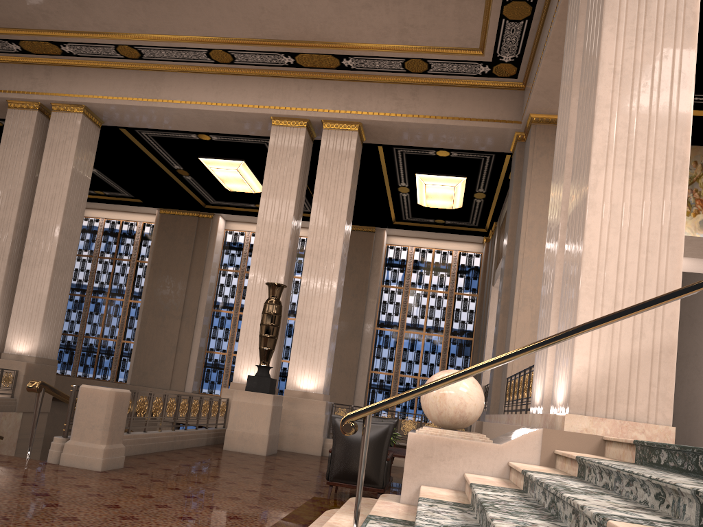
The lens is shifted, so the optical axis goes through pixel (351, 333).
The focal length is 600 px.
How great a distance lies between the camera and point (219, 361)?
19.1m

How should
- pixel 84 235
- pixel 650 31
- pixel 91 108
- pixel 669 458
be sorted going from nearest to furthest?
pixel 669 458
pixel 650 31
pixel 91 108
pixel 84 235

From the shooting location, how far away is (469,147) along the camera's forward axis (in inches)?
477

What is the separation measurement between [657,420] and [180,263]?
16.8m

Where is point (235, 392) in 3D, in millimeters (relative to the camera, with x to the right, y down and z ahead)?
(-1846, 946, 9655)

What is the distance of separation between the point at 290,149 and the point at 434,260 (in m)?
7.90

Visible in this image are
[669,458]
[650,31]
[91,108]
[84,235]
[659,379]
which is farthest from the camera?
[84,235]

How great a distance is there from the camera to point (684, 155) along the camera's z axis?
4.47 meters

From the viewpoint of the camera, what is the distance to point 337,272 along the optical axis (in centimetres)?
1136

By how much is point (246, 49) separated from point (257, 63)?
0.45 meters

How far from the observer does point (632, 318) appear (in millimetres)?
4356

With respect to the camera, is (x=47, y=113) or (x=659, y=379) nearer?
(x=659, y=379)

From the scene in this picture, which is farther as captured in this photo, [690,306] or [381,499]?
[690,306]

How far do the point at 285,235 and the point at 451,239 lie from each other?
8.20 m

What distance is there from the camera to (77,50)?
39.7 ft

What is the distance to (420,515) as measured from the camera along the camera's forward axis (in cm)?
303

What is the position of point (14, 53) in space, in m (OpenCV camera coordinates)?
(-6.98, -5.79, 12.54)

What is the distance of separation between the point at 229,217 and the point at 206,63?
755cm

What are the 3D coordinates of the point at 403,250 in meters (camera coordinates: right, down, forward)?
(1.61, -2.57, 18.80)

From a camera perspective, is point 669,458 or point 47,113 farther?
point 47,113

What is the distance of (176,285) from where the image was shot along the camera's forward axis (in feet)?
62.0

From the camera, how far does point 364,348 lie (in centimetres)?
1796

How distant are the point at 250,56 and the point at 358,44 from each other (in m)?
2.18
